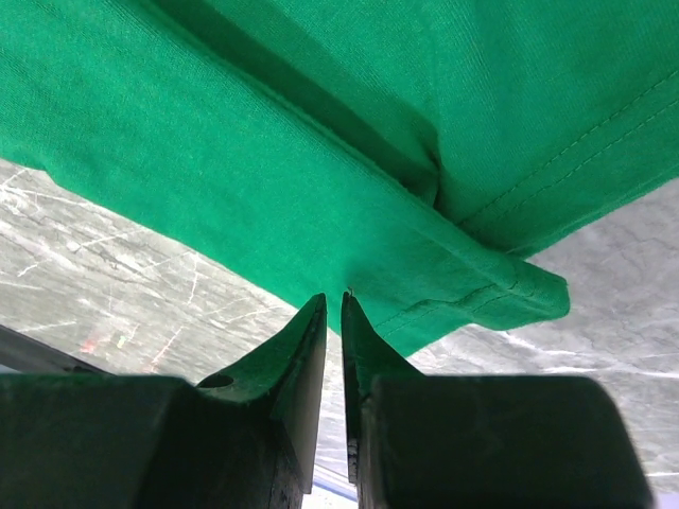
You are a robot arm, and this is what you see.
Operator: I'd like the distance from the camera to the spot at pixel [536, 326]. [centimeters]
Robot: Around 16.8 centimetres
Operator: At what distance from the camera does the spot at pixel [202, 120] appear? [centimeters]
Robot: Around 12.3 centimetres
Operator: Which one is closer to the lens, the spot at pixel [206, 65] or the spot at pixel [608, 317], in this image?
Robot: The spot at pixel [206, 65]
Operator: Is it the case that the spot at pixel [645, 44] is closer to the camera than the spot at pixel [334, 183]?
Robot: Yep
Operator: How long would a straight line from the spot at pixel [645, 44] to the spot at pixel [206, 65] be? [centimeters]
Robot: Around 10.0 centimetres
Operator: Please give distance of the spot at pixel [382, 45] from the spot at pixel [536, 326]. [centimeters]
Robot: Around 12.6 centimetres
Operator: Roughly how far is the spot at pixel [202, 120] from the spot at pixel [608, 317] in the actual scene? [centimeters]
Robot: Around 15.7 centimetres
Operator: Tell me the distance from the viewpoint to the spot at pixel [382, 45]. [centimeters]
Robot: Around 9.7 centimetres
